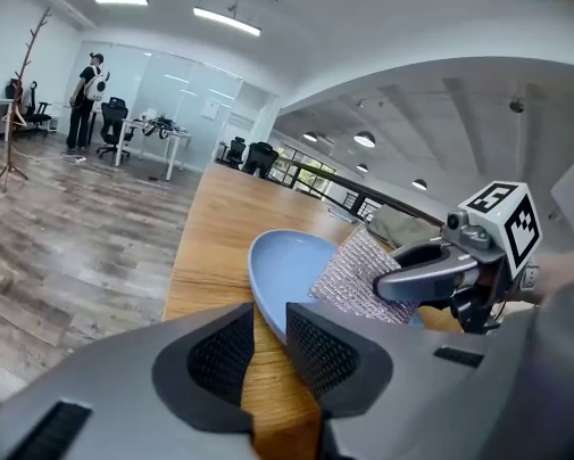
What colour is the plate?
The plate is blue.

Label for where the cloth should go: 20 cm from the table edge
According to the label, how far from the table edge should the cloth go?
The cloth should go 20 cm from the table edge.

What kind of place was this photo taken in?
It was taken in an office.

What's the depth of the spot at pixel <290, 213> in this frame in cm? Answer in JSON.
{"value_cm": 52.9}

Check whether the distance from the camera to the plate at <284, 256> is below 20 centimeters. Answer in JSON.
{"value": false}

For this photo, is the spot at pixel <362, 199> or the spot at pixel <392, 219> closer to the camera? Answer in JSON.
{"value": "spot at pixel <392, 219>"}

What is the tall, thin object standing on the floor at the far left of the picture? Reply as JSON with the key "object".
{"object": "coat rack"}

